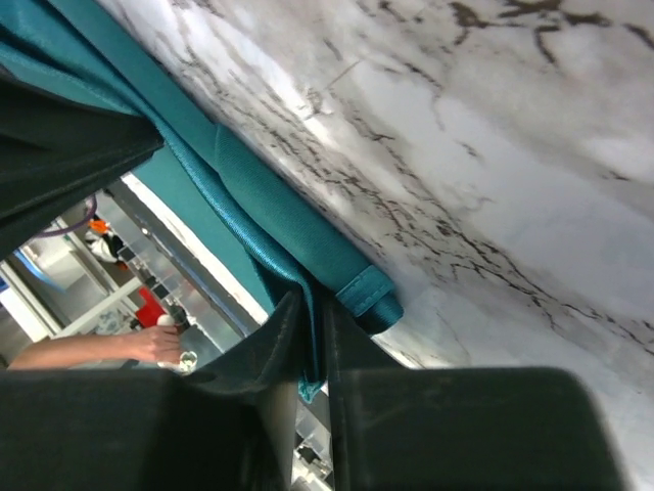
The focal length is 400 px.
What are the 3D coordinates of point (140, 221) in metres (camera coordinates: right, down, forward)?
(-0.210, -0.029, 0.442)

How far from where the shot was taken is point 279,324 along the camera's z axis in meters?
0.109

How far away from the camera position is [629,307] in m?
0.068

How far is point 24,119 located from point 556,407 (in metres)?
0.156

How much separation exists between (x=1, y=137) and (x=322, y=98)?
10.0 centimetres

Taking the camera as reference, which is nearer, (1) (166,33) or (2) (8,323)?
(1) (166,33)

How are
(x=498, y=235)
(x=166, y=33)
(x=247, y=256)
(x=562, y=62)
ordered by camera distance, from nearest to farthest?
(x=562, y=62)
(x=498, y=235)
(x=166, y=33)
(x=247, y=256)

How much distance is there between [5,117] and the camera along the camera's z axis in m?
0.122

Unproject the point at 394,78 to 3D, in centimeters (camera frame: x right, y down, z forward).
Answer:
(1.2, -3.1, 7.2)

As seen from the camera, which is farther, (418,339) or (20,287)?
(20,287)

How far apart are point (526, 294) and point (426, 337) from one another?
0.170 ft

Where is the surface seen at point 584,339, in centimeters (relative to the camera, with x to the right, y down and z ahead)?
(5.1, 1.9, 8.0)

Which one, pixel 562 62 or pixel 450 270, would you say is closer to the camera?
pixel 562 62

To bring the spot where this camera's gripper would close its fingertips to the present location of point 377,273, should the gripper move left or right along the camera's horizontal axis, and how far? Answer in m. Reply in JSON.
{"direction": "right", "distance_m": 0.020}

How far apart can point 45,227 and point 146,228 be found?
0.331 m

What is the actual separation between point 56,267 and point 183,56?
2313 millimetres

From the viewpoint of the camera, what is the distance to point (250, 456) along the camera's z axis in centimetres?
6.6

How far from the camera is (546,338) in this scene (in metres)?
0.088

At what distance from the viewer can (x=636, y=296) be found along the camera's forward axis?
6.6 centimetres

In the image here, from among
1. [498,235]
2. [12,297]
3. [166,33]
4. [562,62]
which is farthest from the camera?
[12,297]

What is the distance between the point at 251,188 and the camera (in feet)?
0.426

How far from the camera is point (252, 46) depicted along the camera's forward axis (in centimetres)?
9.7

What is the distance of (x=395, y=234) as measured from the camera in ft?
0.345

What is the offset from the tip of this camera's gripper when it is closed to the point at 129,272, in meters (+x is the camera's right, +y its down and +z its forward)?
(-1.057, 0.113, 1.965)

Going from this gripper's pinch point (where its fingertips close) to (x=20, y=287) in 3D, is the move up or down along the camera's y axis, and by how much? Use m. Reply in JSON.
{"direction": "down", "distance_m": 0.181}

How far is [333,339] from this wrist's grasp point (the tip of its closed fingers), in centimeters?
5.3

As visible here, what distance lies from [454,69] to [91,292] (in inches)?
94.66
